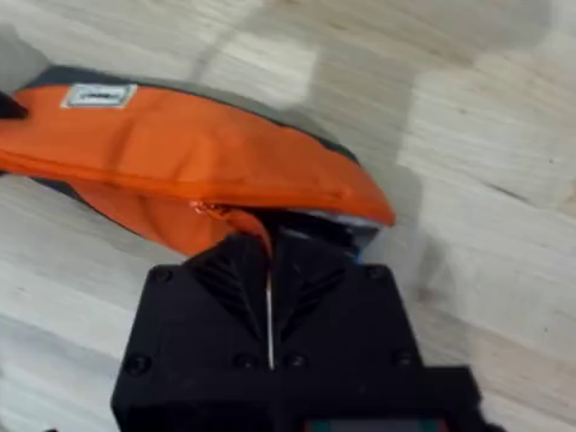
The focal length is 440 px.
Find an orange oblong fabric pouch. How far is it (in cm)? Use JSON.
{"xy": [172, 160], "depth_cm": 20.7}
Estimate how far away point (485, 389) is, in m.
0.314
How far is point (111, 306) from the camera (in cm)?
32.7
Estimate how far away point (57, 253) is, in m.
0.319
